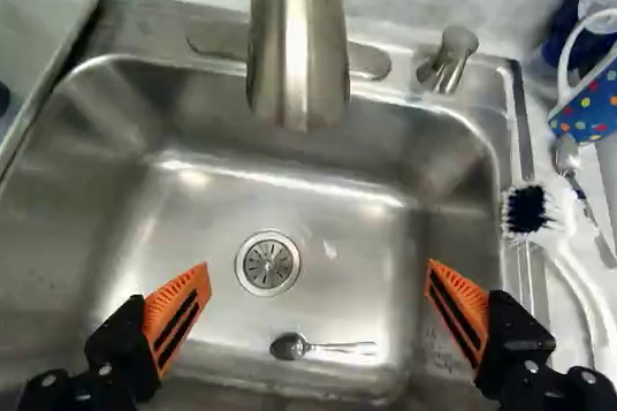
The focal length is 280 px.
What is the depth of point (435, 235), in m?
0.421
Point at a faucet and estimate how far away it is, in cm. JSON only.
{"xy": [299, 46], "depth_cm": 11.6}
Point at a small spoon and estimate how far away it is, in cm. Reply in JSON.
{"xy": [290, 347], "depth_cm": 42.6}
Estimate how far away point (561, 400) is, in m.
0.100
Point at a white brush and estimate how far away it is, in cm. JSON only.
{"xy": [581, 287], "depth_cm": 26.4}
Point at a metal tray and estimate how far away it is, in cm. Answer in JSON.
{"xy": [38, 17], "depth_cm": 34.4}
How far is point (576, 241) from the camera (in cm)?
29.2
